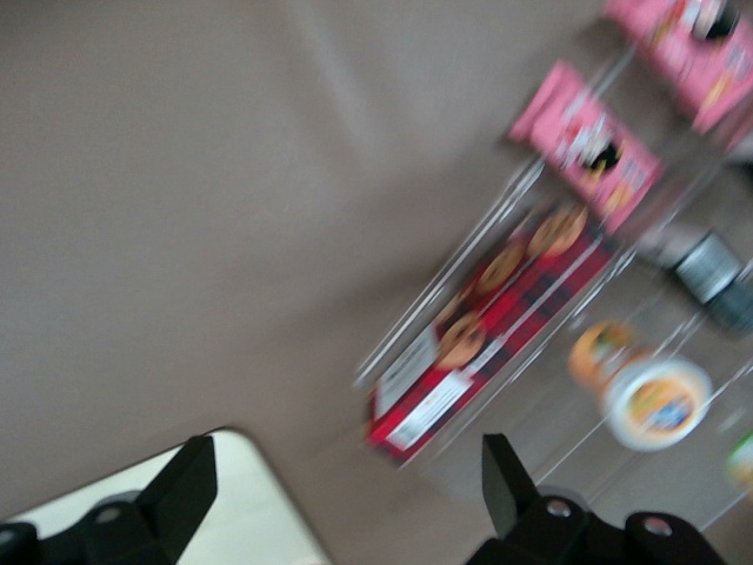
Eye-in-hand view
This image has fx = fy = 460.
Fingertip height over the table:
29.4 cm.
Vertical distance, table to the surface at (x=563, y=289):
11.3 cm.
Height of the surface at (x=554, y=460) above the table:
1.8 cm.
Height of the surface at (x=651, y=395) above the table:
17.3 cm.
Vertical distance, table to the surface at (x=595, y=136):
6.9 cm.
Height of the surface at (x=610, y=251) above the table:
11.2 cm.
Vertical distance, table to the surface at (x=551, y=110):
6.7 cm.
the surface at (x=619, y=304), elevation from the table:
2.6 cm.
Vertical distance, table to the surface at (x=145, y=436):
0.0 cm.
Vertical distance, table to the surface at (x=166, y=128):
0.0 cm.
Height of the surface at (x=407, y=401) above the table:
11.4 cm.
